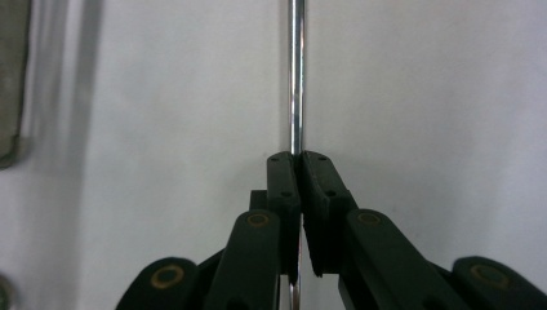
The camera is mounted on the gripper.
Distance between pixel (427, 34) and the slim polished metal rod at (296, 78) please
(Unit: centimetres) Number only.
5.3
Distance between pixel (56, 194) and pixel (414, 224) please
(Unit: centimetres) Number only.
14.6
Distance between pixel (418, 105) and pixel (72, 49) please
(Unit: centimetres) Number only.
13.6
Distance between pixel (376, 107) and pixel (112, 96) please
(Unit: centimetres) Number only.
10.3
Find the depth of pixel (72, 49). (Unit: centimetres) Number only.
10.8
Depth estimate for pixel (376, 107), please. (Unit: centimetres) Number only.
10.8
